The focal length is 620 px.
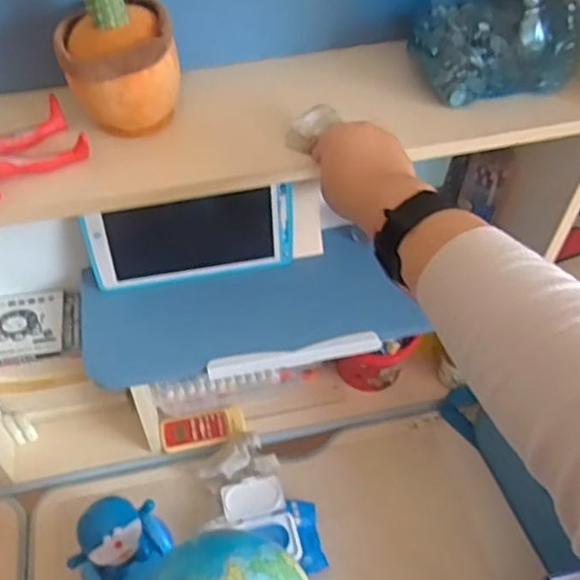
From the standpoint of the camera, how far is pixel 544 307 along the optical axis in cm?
36.9

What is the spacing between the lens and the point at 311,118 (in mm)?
618

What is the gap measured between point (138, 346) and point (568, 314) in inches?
26.88

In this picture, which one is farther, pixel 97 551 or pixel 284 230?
pixel 284 230

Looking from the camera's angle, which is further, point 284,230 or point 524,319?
point 284,230

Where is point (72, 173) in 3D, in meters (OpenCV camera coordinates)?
(-0.213, -0.115, 0.590)

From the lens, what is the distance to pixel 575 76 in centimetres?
67.8

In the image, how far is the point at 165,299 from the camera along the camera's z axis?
3.068ft

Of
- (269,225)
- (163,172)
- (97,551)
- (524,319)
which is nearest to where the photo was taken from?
(524,319)

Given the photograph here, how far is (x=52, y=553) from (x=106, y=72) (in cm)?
70.0

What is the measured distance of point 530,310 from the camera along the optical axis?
0.372m

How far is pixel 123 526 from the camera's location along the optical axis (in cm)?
73.5

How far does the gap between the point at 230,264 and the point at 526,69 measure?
0.484 m

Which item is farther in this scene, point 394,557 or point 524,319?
point 394,557

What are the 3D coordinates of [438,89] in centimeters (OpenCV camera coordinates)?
(15.5, -21.2, 65.8)

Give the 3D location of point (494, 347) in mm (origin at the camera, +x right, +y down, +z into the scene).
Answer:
(119, 33, 381)

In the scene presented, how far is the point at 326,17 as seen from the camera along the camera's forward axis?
0.688 m

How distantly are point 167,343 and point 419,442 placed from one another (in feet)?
1.398

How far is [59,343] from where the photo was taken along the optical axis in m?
0.898

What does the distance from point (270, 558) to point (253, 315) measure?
1.346 ft

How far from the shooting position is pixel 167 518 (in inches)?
36.77

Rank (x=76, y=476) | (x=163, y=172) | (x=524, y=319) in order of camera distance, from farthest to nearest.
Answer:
(x=76, y=476)
(x=163, y=172)
(x=524, y=319)

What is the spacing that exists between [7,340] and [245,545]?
0.473m
